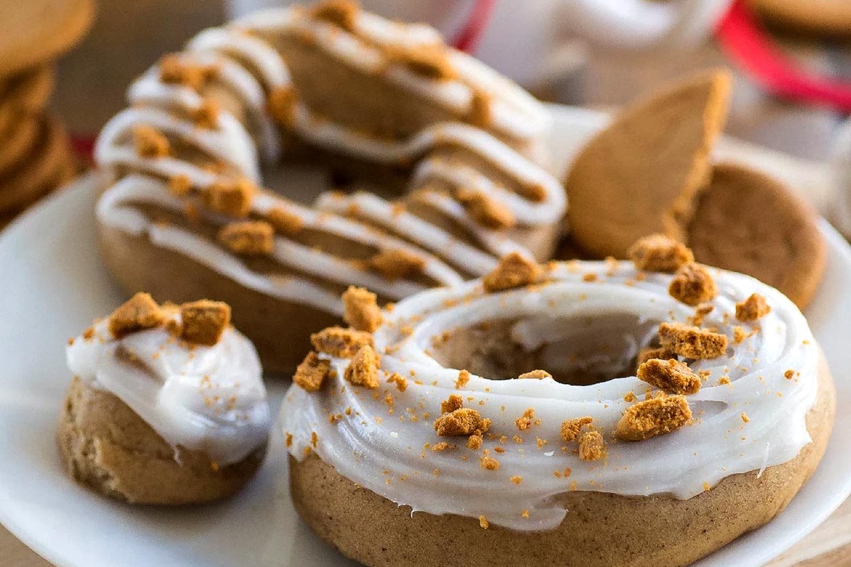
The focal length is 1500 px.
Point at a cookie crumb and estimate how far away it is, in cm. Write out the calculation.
Pixel: (654, 417)
Opposite edges: (616, 431), (687, 406)
Apparent size = √((687 - 616)² + (431 - 406)²) = 75 px
True size ≈ 1.1 cm
Distance = focal length · true size / apparent size = 1500 · 1.1 / 75 = 22.0 cm
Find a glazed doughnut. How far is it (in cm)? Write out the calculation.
Pixel: (163, 403)
Opposite edges: (61, 414), (264, 395)
Apparent size = √((264 - 61)² + (414 - 395)²) = 204 px
True size ≈ 3.3 cm
Distance = focal length · true size / apparent size = 1500 · 3.3 / 204 = 24.3 cm
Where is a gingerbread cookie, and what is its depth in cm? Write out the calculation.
Pixel: (647, 167)
Opposite edges: (580, 248), (727, 72)
Apparent size = √((727 - 580)² + (248 - 72)²) = 229 px
True size ≈ 4.6 cm
Distance = focal length · true size / apparent size = 1500 · 4.6 / 229 = 30.1 cm
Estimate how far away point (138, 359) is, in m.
0.243
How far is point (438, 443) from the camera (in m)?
0.221
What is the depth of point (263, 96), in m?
0.311
